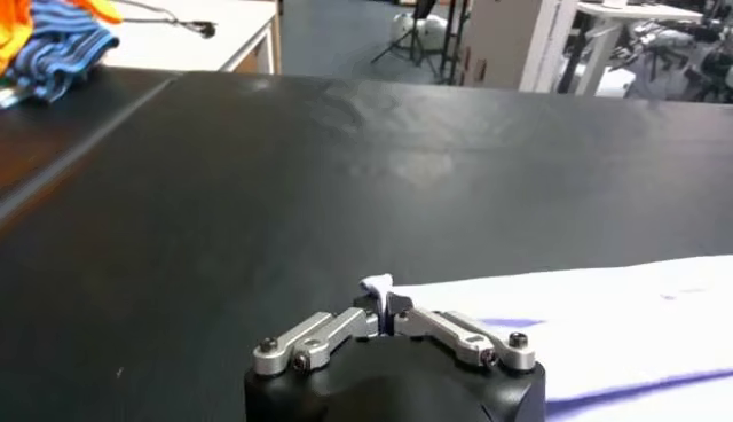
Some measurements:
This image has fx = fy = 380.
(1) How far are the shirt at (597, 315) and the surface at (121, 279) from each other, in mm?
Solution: 305 mm.
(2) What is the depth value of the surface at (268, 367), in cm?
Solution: 15.0 cm.
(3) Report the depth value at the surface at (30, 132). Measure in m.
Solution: 0.378 m.
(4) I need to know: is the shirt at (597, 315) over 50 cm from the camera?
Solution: No.
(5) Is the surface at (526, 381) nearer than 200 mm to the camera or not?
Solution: Yes.
